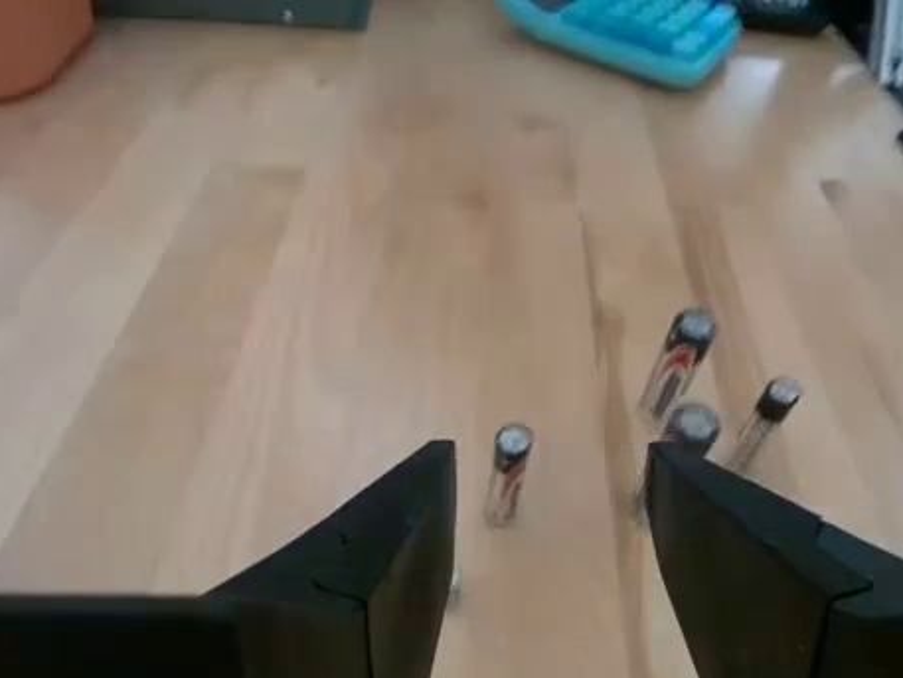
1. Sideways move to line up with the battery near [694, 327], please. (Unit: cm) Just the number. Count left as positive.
-5.2
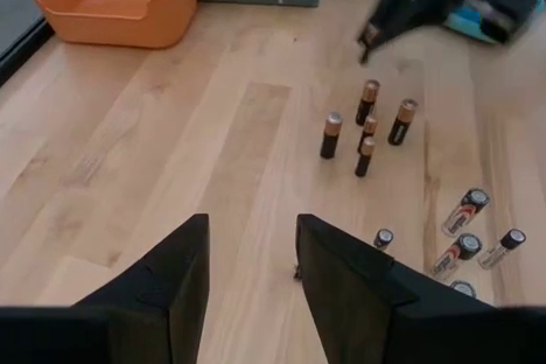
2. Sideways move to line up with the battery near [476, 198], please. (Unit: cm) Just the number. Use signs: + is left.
-16.9
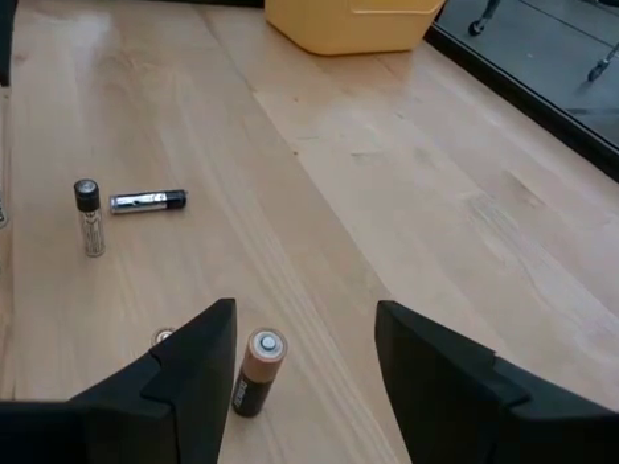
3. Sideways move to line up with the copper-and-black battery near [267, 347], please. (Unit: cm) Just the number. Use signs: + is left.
1.1
